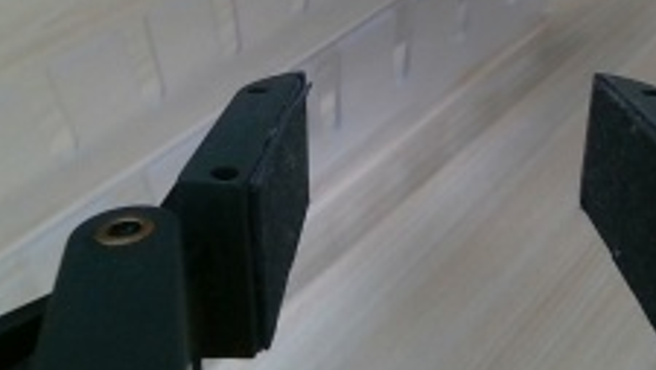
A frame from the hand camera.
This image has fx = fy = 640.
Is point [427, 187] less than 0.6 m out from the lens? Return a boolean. true
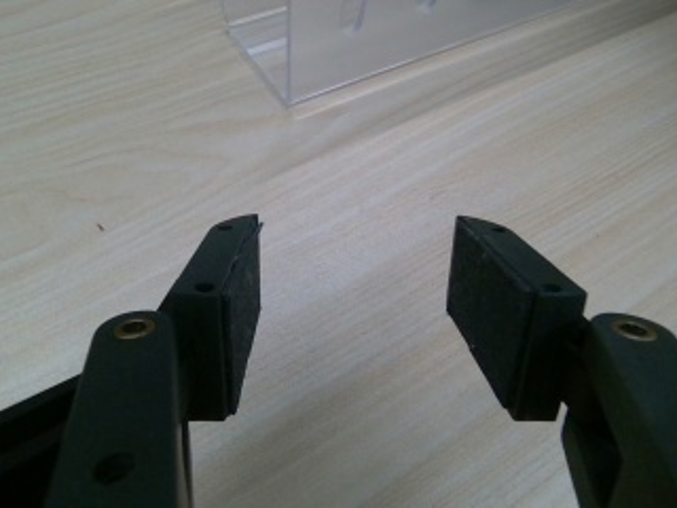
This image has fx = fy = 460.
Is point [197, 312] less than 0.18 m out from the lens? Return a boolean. true
